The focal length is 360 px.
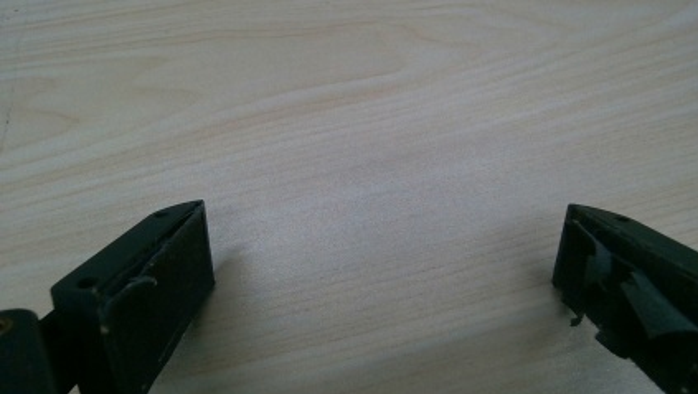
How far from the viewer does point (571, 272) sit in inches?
3.16

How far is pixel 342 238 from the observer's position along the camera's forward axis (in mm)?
104

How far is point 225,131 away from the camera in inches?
4.78

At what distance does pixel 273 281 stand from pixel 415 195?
49 millimetres

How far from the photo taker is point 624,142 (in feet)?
0.382

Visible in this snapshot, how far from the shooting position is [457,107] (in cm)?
12.4

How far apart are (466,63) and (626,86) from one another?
0.057 metres

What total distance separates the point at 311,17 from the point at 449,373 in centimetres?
13.6

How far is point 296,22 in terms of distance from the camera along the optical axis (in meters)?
0.144

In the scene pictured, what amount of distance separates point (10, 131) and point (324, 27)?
0.385 ft

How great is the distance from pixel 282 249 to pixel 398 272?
33 mm

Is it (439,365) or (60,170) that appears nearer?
(439,365)

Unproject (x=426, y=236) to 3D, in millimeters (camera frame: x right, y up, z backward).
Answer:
(22, -11, -104)

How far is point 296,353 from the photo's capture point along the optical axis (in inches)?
3.59

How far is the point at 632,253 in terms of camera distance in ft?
0.217

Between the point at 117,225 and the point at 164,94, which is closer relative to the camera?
the point at 117,225

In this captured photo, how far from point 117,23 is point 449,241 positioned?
0.155 metres

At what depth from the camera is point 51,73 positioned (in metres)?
0.134

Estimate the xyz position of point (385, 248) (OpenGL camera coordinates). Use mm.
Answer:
(10, -15, -103)

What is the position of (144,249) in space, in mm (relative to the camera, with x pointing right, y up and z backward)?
(-38, -10, -66)

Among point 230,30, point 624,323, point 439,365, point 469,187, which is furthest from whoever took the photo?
point 230,30

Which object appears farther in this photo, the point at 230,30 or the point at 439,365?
the point at 230,30

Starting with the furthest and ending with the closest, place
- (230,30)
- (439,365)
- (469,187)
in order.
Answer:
(230,30)
(469,187)
(439,365)
